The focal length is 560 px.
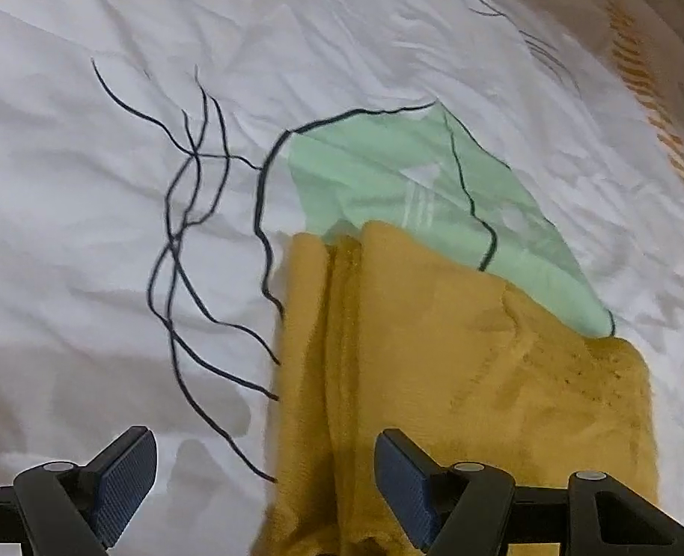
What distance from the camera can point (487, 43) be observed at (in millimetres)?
479

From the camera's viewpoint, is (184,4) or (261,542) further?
(184,4)

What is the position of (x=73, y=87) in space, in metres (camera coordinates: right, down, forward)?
(-0.123, -0.093, 0.230)

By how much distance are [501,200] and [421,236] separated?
0.321 feet

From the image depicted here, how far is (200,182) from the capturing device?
0.243 metres

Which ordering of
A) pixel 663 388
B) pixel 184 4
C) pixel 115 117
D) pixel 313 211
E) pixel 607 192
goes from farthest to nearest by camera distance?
pixel 607 192
pixel 663 388
pixel 184 4
pixel 313 211
pixel 115 117

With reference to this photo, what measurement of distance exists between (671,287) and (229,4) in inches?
16.44

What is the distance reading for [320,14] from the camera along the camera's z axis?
1.214 ft

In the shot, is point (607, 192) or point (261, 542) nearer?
point (261, 542)

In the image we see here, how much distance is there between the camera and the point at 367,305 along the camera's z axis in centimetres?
23.3

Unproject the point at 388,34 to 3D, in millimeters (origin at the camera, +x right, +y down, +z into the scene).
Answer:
(41, -190, 408)

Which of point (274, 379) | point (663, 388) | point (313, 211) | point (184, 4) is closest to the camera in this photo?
point (274, 379)

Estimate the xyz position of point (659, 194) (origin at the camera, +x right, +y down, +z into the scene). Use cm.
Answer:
(34.1, -9.2, 52.0)

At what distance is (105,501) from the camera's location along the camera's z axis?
9.8 cm

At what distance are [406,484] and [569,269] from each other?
0.833ft

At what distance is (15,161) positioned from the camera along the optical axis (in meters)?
0.192

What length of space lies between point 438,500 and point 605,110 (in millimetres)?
594

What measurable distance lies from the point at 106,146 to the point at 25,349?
0.104 m

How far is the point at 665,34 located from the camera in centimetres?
88.3

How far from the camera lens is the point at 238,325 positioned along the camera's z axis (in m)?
0.212

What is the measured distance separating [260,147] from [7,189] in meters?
0.130

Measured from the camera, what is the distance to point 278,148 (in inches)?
11.11

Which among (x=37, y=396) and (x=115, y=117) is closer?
(x=37, y=396)
